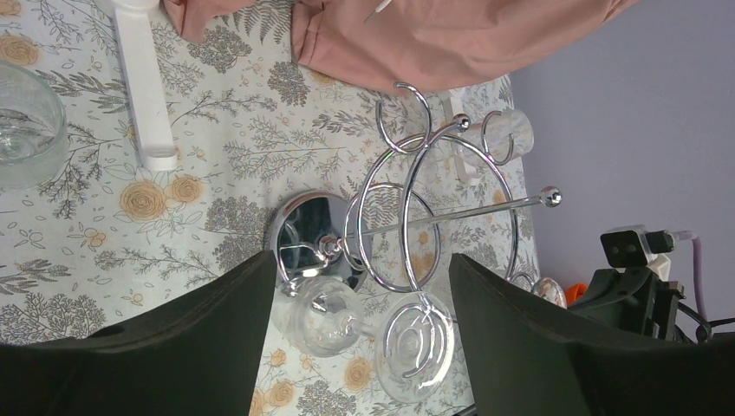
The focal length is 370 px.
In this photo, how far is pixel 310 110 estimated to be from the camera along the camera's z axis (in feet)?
1.638

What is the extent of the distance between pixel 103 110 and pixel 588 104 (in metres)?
0.849

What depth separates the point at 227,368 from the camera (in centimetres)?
9.7

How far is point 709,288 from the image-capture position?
63.8 centimetres

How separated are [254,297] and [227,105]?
36.7 cm

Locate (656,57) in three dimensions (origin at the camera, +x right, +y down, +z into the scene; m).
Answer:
(0.537, -0.289, 0.689)

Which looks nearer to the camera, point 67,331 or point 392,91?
point 67,331

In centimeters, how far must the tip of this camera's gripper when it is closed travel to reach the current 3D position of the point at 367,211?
38.5

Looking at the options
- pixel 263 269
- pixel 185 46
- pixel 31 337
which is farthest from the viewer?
pixel 185 46

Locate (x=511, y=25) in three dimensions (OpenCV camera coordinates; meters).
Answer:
(0.161, -0.211, 0.418)

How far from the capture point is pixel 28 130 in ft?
1.020

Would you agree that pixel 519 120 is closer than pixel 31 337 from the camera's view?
No

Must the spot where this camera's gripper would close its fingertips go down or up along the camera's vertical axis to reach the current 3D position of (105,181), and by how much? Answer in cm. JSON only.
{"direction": "up", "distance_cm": 4.7}

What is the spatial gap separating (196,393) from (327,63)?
494 millimetres

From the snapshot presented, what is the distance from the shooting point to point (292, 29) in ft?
1.636

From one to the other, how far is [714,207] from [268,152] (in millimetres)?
739

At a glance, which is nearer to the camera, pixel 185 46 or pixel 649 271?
pixel 649 271

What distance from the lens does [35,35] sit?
1.084ft

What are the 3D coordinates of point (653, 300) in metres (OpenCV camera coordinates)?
(0.269, 0.084, 0.348)

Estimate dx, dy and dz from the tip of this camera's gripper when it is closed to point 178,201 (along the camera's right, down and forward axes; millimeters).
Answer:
(-195, -30, 233)

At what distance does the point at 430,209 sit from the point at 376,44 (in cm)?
26.0

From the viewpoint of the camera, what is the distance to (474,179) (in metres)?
0.667

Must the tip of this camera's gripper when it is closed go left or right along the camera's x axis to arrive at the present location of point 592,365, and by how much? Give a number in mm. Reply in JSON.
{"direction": "right", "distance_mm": 36}

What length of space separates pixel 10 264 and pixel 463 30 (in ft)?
1.643

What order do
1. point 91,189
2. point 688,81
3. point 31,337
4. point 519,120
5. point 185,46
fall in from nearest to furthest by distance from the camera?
point 31,337, point 91,189, point 185,46, point 519,120, point 688,81

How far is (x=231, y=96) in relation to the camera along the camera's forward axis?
0.435m

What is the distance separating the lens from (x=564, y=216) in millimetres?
827
